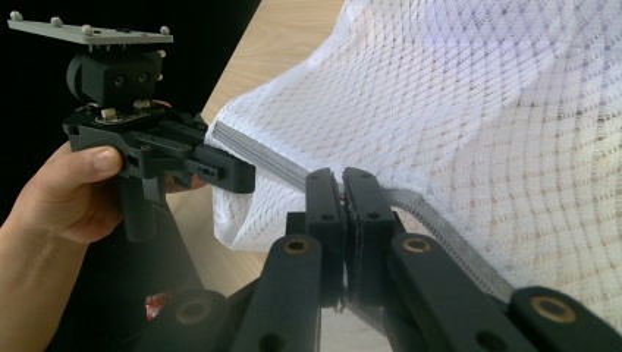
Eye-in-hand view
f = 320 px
sensor-to-zip at (264, 157) distance: 16.3cm
lens-to-spot at pixel (542, 189) distance: 12.0cm
nearer to lens (the spot at pixel (140, 87) / the spot at pixel (470, 24)): the spot at pixel (470, 24)
